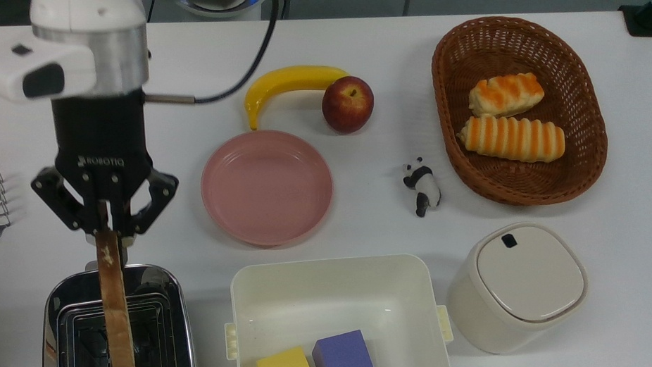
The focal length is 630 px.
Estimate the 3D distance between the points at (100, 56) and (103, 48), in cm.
0.6
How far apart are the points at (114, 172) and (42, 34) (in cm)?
12.6
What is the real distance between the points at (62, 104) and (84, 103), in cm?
1.8
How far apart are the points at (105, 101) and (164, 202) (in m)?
0.102
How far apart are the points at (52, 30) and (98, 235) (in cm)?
19.3
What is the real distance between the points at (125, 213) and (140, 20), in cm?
16.9
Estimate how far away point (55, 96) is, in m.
0.511
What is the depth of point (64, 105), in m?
0.499
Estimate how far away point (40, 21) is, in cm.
46.6
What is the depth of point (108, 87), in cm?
48.5
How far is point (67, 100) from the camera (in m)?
0.503
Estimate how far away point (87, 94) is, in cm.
49.5
